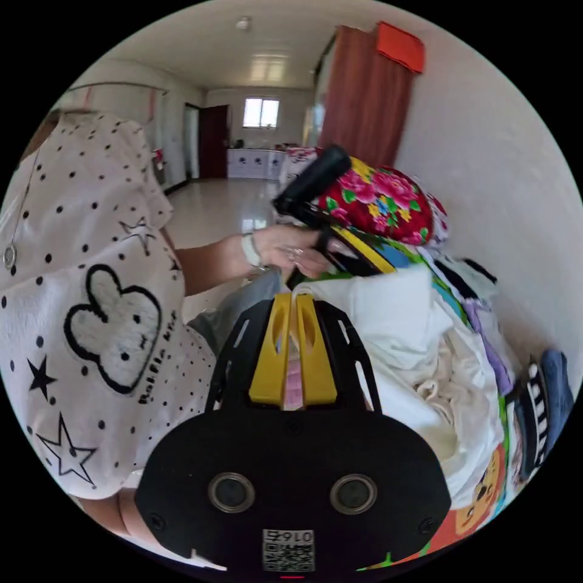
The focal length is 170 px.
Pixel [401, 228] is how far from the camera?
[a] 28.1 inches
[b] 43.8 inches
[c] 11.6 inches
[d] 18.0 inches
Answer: a
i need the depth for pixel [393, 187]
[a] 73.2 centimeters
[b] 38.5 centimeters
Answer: a
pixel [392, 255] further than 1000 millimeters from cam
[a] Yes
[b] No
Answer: b
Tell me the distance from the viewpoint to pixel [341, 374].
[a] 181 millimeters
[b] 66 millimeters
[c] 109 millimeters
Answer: b
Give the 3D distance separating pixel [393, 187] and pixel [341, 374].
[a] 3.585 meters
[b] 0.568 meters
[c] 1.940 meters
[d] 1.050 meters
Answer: d
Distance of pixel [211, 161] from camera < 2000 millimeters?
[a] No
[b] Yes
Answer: a
